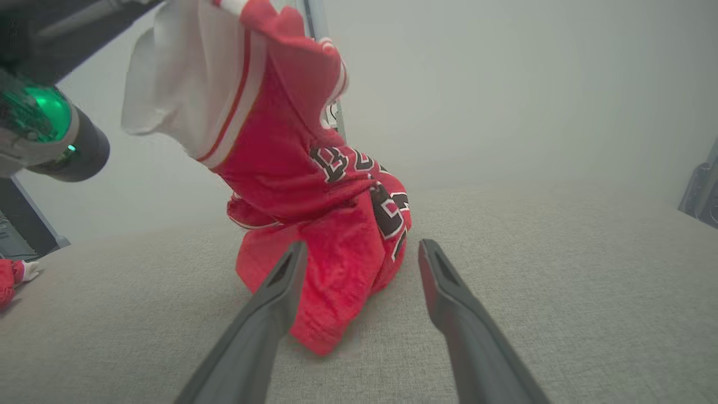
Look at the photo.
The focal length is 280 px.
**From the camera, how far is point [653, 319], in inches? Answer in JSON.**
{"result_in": 7.6}

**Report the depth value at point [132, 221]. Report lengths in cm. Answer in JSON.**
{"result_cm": 86.5}

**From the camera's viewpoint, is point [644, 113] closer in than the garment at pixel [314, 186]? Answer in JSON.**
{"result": false}

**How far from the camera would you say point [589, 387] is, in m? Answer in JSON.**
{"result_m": 0.164}

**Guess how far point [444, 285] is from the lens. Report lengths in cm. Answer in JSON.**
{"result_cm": 8.0}

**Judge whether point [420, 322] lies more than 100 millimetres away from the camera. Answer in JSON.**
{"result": true}

